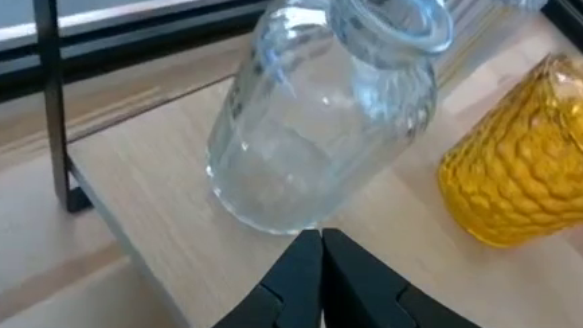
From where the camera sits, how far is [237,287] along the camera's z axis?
0.160 metres

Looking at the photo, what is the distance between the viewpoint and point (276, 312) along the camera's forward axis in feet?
0.208

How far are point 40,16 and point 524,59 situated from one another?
17.69 inches

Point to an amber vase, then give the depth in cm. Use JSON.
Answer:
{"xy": [558, 159], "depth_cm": 17.0}

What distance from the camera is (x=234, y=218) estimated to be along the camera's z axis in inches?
6.80

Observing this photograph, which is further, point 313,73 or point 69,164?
point 69,164

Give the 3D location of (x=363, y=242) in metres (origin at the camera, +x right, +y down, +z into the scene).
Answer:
(0.032, 0.035, 0.192)

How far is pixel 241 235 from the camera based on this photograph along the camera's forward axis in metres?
0.170

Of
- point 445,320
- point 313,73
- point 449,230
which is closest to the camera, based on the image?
point 445,320

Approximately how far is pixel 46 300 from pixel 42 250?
0.070 ft

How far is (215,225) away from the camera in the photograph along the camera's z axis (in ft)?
0.553

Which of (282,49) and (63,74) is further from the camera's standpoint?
(63,74)

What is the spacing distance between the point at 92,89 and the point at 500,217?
0.215 metres

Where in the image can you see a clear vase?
[315, 117]

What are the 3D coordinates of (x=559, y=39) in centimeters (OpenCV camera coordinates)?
(30.5, -14.1, 50.0)

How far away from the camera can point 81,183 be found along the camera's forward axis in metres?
0.162

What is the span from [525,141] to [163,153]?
0.487 feet

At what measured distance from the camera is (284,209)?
16.0 cm

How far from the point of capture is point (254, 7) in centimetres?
29.3
